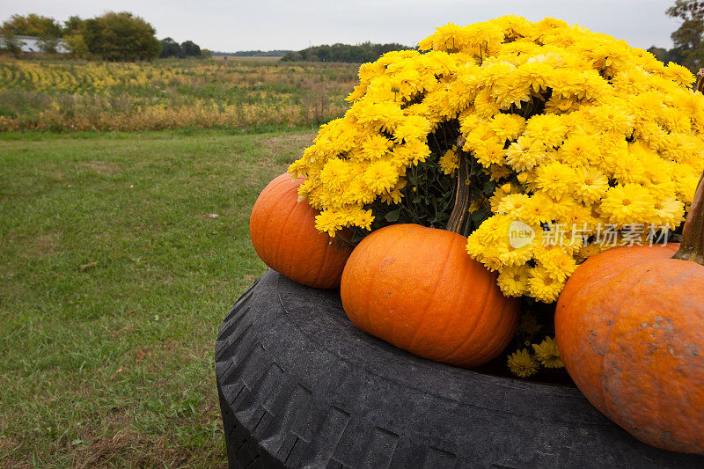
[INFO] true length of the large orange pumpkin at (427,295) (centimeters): 25
